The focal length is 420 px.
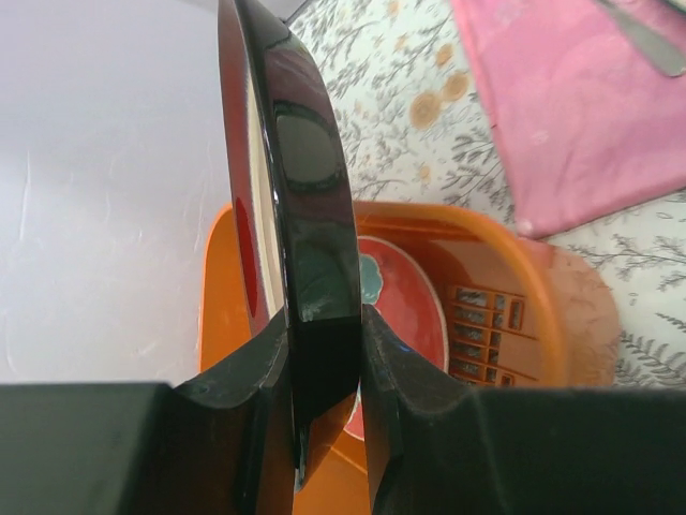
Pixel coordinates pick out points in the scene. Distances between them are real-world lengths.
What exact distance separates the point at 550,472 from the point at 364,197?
49.1 centimetres

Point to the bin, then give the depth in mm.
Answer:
(536, 311), 188 mm

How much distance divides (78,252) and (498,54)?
1.555ft

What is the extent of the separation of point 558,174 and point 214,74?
498mm

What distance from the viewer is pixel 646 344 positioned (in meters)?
0.294

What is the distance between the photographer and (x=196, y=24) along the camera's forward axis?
608 mm

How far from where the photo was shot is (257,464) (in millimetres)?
68

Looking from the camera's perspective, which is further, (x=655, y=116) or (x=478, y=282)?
(x=478, y=282)

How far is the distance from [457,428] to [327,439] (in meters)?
0.083

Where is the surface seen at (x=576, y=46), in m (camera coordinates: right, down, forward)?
(0.189, -0.168, 0.324)

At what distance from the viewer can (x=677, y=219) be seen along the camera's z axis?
11.09 inches

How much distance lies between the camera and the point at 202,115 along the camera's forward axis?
1.935 ft

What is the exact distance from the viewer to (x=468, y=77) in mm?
402

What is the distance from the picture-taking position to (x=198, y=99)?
23.24 inches

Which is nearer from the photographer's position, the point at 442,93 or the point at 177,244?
the point at 442,93

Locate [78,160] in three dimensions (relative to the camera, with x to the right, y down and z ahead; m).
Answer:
(-0.295, -0.116, 0.480)

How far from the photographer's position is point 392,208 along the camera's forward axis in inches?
9.94

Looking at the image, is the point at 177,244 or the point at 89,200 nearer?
the point at 89,200
